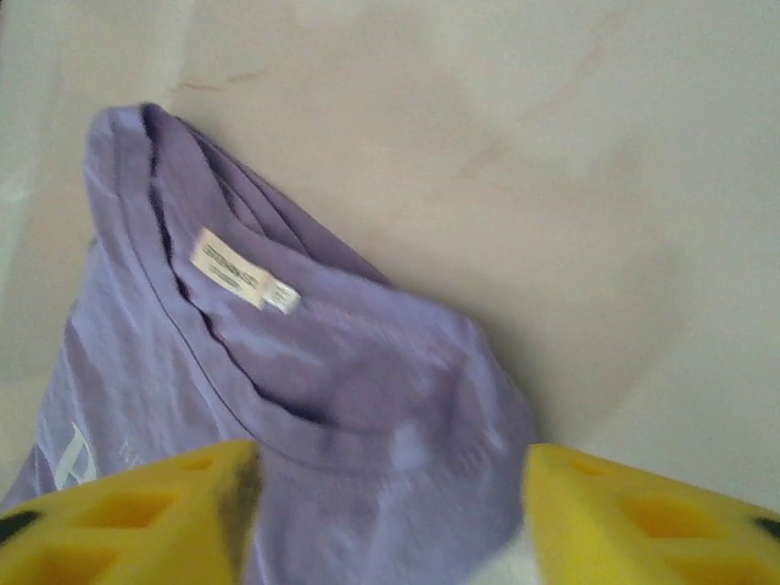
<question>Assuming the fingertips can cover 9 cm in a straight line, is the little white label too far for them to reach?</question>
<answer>Yes.</answer>
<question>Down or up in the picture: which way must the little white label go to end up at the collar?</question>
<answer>down</answer>
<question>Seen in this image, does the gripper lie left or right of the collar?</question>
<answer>right</answer>
